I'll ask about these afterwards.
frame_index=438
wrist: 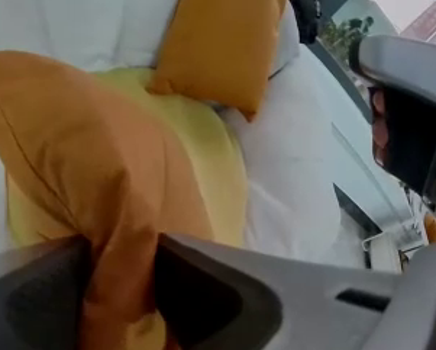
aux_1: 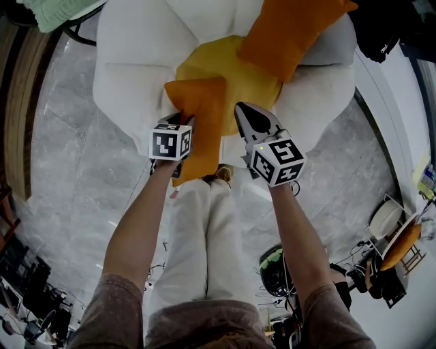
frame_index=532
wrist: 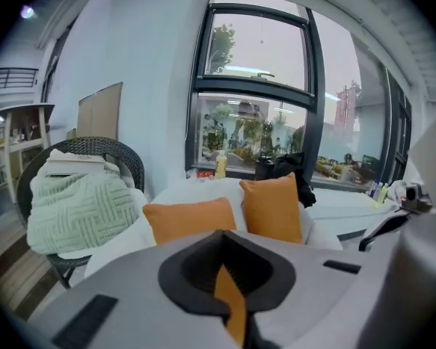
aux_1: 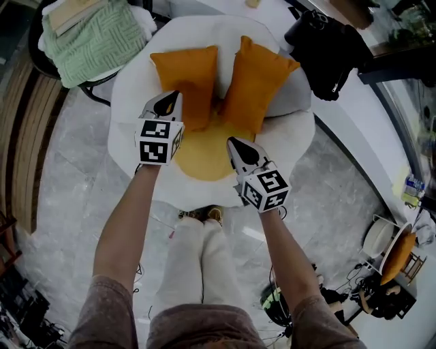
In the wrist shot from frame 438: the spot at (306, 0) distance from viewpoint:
18.7 inches.
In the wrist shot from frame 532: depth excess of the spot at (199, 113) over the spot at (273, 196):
20.8 inches.
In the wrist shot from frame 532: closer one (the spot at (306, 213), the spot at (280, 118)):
The spot at (306, 213).
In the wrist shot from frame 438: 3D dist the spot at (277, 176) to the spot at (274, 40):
8.6 inches.
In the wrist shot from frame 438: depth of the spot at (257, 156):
16.5 inches.
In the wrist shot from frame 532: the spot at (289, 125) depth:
30.0 inches.
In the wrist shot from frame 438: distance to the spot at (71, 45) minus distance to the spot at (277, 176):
-6.9 inches.
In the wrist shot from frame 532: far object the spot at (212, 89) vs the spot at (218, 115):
The spot at (218, 115).
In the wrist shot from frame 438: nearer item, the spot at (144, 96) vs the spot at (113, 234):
The spot at (113, 234).
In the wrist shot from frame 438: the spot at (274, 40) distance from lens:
12.6 inches.
